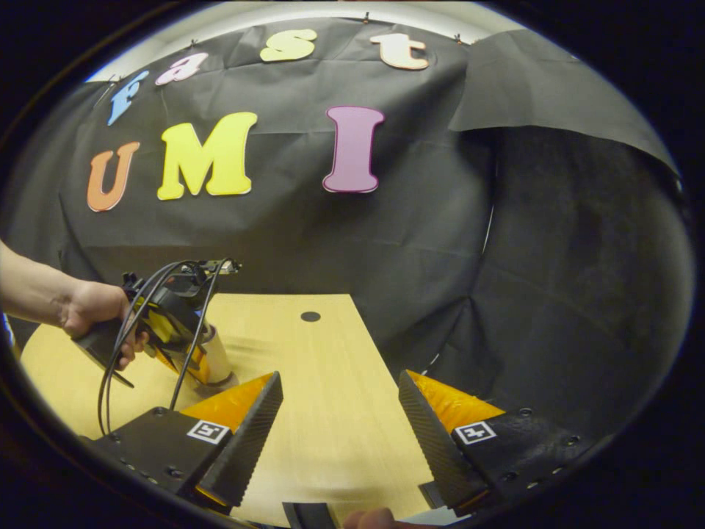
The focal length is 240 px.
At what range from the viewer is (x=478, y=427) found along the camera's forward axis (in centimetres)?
6.2

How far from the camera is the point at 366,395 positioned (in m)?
0.34

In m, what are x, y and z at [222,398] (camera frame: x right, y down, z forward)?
(-0.070, 0.082, 0.093)

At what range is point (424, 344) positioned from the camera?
88.7 cm

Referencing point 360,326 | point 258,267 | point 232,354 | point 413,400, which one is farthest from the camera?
point 258,267

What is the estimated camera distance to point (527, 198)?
52.7 cm

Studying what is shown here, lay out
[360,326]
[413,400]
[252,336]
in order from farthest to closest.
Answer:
1. [360,326]
2. [252,336]
3. [413,400]

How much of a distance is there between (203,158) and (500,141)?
95.8cm

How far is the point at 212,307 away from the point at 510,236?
91.1 centimetres

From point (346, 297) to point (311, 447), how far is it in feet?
1.75

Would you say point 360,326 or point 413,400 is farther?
point 360,326

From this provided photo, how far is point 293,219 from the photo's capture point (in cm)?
64.7

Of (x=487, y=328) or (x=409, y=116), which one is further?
(x=487, y=328)

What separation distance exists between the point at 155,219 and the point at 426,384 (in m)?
0.84

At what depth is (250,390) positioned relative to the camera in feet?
0.35

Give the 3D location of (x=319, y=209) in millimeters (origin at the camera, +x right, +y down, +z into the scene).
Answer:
(-94, -177, 649)

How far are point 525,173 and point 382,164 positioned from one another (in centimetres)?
44.9

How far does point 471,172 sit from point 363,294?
23.49 inches

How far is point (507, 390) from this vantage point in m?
0.54

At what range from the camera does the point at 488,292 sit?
0.70 meters

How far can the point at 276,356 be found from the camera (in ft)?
1.35

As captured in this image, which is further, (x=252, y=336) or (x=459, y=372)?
(x=459, y=372)

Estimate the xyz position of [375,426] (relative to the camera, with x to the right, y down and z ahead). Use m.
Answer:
(0.037, 0.270, 0.269)
